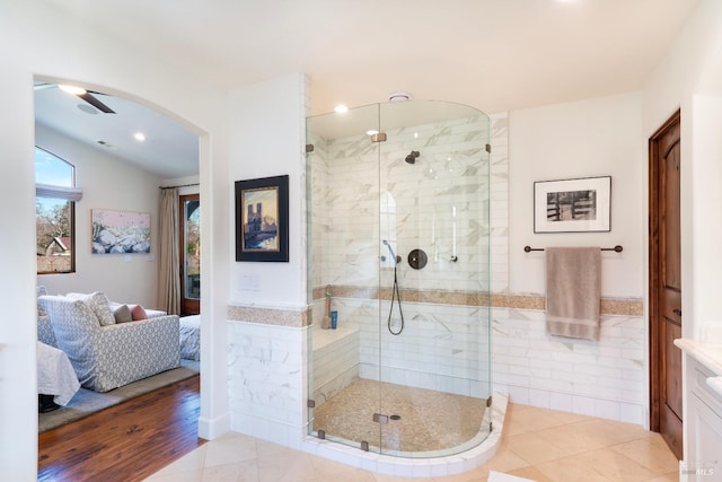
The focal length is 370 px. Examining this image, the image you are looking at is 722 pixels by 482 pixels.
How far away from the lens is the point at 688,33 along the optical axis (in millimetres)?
1848

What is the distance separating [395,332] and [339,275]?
663mm

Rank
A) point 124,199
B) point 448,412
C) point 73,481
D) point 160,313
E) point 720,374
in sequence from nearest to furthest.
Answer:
point 720,374 < point 73,481 < point 448,412 < point 160,313 < point 124,199

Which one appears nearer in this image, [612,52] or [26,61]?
[26,61]

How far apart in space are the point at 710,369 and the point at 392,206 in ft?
6.68

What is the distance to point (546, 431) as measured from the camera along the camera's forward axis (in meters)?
2.62

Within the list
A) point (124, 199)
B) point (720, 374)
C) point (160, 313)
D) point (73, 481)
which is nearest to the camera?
point (720, 374)

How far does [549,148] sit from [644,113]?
0.63 meters

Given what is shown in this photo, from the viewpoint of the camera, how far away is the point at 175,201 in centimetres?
637

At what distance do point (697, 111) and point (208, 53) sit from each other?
2633 mm

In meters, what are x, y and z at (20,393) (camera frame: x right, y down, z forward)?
(-1.49, 0.67, 1.62)

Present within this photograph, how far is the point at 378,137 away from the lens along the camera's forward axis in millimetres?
2719

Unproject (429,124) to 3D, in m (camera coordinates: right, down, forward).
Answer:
(0.51, -0.87, 2.76)

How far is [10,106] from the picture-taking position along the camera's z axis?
5.18 ft

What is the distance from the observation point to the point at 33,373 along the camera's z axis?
167cm

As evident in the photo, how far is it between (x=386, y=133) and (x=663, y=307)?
222 centimetres

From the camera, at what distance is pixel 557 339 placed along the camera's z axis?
2.95 metres

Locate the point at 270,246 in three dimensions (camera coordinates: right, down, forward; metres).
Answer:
(-0.62, 0.04, 2.53)

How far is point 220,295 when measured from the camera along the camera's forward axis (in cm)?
263

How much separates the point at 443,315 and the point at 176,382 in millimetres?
2637

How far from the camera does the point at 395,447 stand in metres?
2.31

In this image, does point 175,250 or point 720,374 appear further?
point 175,250

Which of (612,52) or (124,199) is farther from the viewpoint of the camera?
(124,199)
